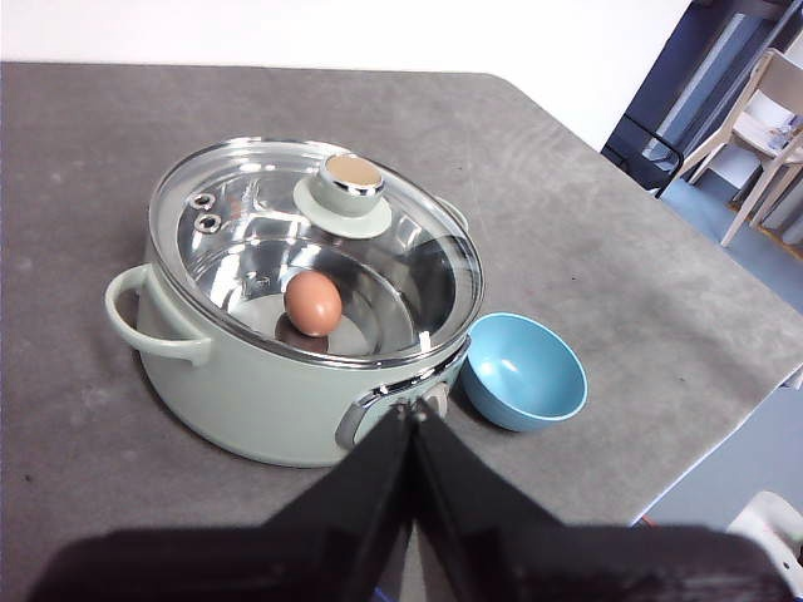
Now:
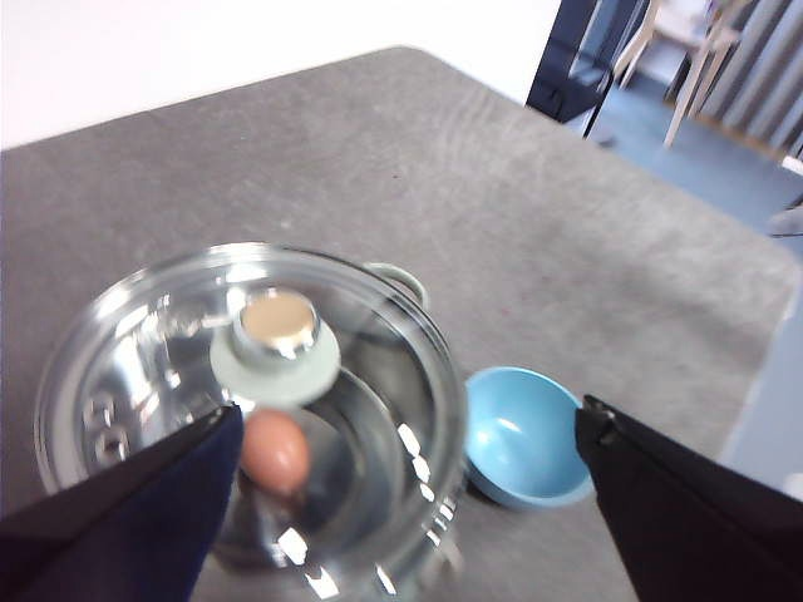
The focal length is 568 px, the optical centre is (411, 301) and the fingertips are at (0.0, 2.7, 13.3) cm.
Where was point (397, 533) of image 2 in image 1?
[402, 358]
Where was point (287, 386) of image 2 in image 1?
[346, 225]
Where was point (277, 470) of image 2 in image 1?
[314, 315]
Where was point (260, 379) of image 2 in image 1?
[327, 214]
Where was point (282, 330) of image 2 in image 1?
[354, 181]
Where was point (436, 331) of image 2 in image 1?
[469, 243]
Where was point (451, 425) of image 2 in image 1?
[466, 309]
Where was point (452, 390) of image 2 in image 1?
[473, 285]
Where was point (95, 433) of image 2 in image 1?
[196, 210]
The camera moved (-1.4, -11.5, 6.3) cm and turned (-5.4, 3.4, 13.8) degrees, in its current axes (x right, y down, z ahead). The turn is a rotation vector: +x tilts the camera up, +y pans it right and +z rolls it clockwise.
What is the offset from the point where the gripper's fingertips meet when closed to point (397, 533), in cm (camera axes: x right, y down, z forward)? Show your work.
Match in image 1: (402, 358)
Lens distortion: small
With the camera's turn undone = (402, 358) rotated by (5.4, -3.4, -13.8) degrees = (376, 309)
Disparity in y = 309 - 533 = -224 px
Pixels from centre = 309 - 301 = 8 px
Depth = (focal length × move down - pixels from centre × move ahead) / disparity = (568 × (-11.5) - 8 × 6.3) / (-224) = (-6532 - 50.4) / (-224) = -6582.4 / (-224) = 29.4 cm
Right of the camera = (x - centre x) × depth / focal length = (397 - 411) × 29.4 / 568 = -0.7 cm
Down from the camera = (y - centre y) × depth / focal length = (533 - 301) × 29.4 / 568 = 12.0 cm
From the fingertips = (right, down, depth) - fingertips = (-0.7, 12.0, 29.4) - (0.0, 2.7, 13.3) = (-0.7, 9.3, 16.1) cm
Would the fingertips close on that exact spot? no
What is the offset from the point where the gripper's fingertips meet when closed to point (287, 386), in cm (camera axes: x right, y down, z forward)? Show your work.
Match in image 1: (346, 225)
Lens distortion: small
With the camera's turn undone = (346, 225) rotated by (5.4, -3.4, -13.8) degrees = (287, 192)
Disparity in y = 192 - 386 = -194 px
Pixels from centre = 192 - 301 = -109 px
Depth = (focal length × move down - pixels from centre × move ahead) / disparity = (568 × (-11.5) - (-109) × 6.3) / (-194) = (-6532 - (-686.7)) / (-194) = -5845.3 / (-194) = 30.1 cm
Right of the camera = (x - centre x) × depth / focal length = (287 - 411) × 30.1 / 568 = -6.6 cm
Down from the camera = (y - centre y) × depth / focal length = (386 - 301) × 30.1 / 568 = 4.5 cm
From the fingertips = (right, down, depth) - fingertips = (-6.6, 4.5, 30.1) - (0.0, 2.7, 13.3) = (-6.6, 1.8, 16.8) cm
Would the fingertips close on that exact spot? no
